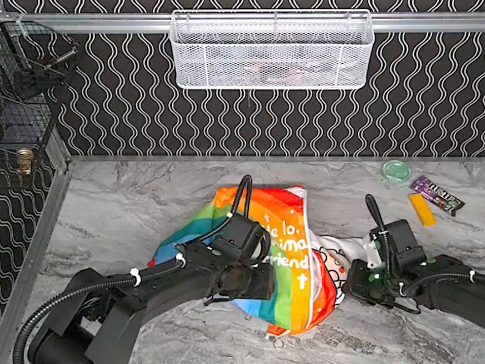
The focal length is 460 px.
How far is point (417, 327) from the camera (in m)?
0.928
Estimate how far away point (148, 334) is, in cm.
92.1
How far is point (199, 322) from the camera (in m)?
0.936
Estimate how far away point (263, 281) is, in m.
0.834
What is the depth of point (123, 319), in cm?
48.3
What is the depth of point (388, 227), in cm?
73.3
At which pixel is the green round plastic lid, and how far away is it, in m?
(395, 169), 1.182 m
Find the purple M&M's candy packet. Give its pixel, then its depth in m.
(433, 192), 1.134 m
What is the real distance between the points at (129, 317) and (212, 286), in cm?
19.6
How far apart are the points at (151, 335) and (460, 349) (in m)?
0.614
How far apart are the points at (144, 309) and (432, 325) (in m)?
0.660
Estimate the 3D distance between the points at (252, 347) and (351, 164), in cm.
56.7
